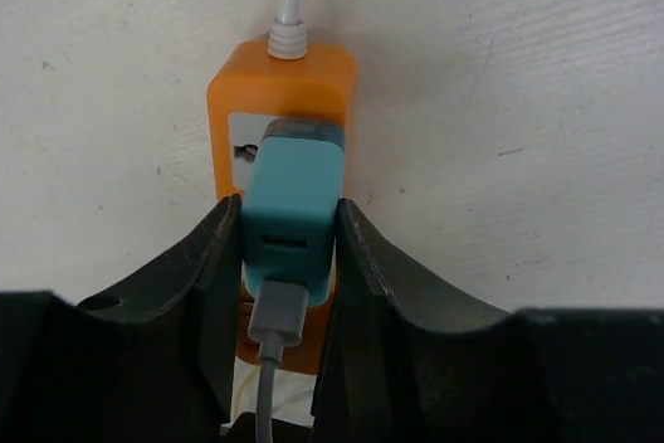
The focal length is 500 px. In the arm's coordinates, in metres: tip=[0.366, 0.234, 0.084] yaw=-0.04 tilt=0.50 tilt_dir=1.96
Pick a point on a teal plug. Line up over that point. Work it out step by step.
Teal plug: at (293, 191)
Going straight down, the gripper lands at: (289, 212)
Gap right in the image ~ 0.003 m
Gap up in the image ~ 0.010 m
Image right, in the arm's axes = (cos(yaw), sin(yaw)) = (cos(-0.04), sin(-0.04)) = (0.999, -0.040)
Image up, in the arm's axes = (-sin(yaw), cos(yaw)) = (0.040, 0.999)
Move = gap right * image right + gap up * image up = 0.003 * (0.999, -0.040) + 0.010 * (0.040, 0.999) = (0.003, 0.010) m
New position = tip + move = (0.366, 0.234) + (0.003, 0.010) = (0.369, 0.244) m
Distance to move = sqrt(0.003**2 + 0.010**2) = 0.010 m
Lined up before moving (within 0.02 m)? 0.010 < 0.02, so yes
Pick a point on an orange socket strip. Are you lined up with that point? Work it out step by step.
Orange socket strip: at (311, 87)
Going straight down, the gripper lands at: (289, 212)
Gap right in the image ~ 0.001 m
Gap up in the image ~ 0.030 m
Image right, in the arm's axes = (cos(yaw), sin(yaw)) = (cos(-0.04), sin(-0.04)) = (0.999, -0.040)
Image up, in the arm's axes = (-sin(yaw), cos(yaw)) = (0.040, 0.999)
Move = gap right * image right + gap up * image up = 0.001 * (0.999, -0.040) + 0.030 * (0.040, 0.999) = (0.002, 0.030) m
New position = tip + move = (0.366, 0.234) + (0.002, 0.030) = (0.368, 0.264) m
Distance to move = sqrt(0.002**2 + 0.030**2) = 0.030 m
Lined up (within 0.02 m)? 0.030 >= 0.02, so no
